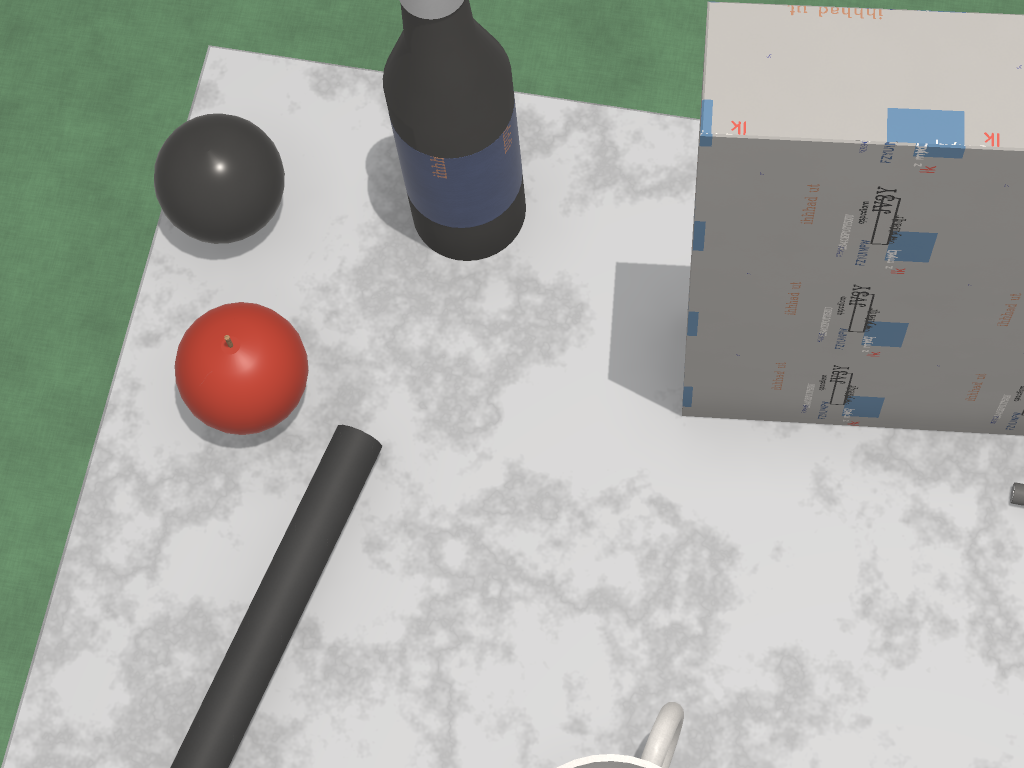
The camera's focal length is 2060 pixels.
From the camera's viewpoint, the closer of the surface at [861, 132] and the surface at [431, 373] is the surface at [861, 132].
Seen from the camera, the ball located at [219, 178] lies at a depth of 1025 millimeters.
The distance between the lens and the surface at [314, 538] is 994 millimeters.
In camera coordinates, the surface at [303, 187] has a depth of 1091 millimeters.
